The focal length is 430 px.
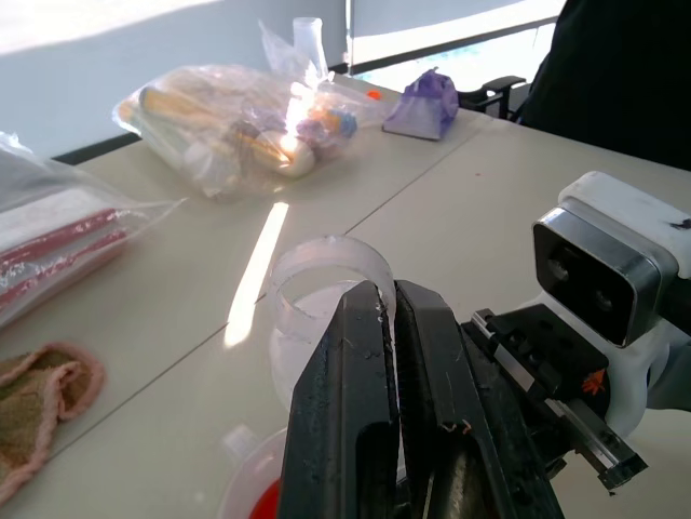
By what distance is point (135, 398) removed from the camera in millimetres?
322

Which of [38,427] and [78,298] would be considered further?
[78,298]

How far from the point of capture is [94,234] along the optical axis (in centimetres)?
40.5

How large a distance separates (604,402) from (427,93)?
22.31 inches

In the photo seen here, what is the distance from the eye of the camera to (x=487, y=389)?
6.6cm

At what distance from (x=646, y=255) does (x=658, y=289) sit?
0.035ft

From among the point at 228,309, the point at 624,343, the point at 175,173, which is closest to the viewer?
the point at 624,343

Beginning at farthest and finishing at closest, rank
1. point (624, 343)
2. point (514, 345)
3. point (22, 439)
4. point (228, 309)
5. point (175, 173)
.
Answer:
point (175, 173), point (228, 309), point (22, 439), point (514, 345), point (624, 343)

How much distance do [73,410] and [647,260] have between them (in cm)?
35.7

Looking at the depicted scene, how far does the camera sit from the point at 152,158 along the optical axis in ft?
1.946

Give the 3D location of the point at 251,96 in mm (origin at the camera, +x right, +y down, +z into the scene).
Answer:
(-121, -219, 567)

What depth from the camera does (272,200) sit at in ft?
1.722

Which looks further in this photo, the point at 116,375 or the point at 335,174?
the point at 335,174

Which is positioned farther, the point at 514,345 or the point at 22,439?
the point at 22,439

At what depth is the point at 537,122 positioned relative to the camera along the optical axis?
2.481 feet

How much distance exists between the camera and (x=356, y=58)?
1152 mm

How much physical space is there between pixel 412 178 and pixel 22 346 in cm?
45.8

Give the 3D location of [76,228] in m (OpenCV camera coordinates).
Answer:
(-0.246, -0.030, 0.393)

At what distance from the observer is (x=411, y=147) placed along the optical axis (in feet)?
2.088

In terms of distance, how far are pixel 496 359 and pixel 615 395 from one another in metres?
0.047

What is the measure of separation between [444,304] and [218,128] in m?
0.502

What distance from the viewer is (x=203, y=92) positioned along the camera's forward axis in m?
0.587

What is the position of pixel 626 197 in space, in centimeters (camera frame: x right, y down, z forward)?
(9.2, -2.0, 13.5)
